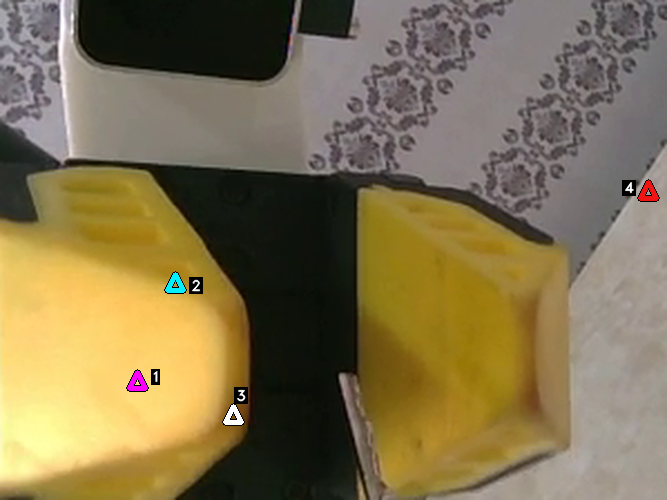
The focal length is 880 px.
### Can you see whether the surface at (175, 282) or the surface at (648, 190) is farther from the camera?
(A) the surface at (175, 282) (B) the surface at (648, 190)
B

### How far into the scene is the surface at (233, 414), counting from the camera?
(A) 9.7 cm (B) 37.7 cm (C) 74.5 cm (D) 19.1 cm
A

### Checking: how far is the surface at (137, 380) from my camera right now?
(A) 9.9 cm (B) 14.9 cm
A

